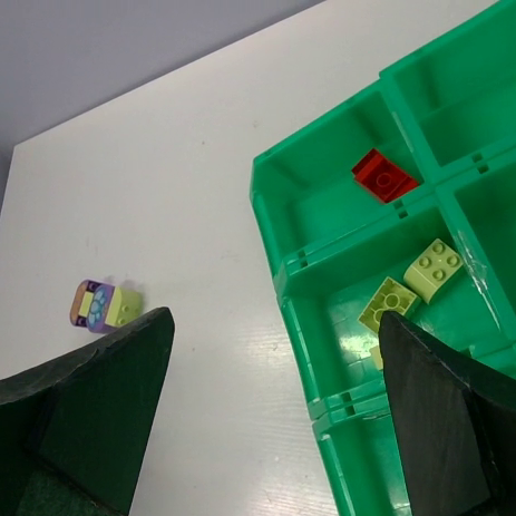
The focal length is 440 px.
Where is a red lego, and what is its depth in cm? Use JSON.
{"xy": [378, 175], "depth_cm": 38.5}
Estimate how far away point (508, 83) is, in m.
0.39
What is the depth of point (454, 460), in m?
0.08
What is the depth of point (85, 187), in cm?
68.9
